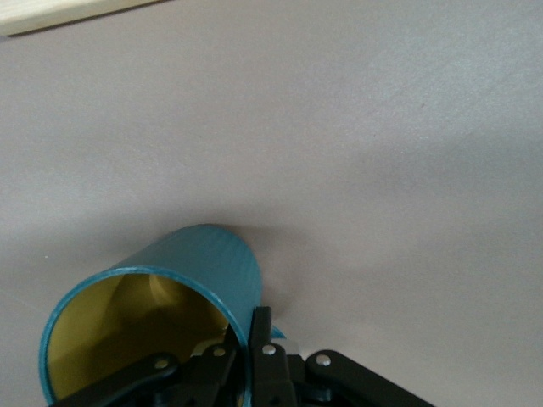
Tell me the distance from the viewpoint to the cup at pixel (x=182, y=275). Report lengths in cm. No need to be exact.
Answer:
13 centimetres
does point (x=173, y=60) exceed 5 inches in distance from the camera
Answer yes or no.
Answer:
yes
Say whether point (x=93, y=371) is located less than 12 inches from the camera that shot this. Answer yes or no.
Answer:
yes
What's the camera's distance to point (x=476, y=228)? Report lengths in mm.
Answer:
198 millimetres
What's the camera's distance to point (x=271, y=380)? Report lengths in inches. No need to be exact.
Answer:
4 inches
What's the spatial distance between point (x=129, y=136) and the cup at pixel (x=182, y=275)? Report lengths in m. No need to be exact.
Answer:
0.12 metres
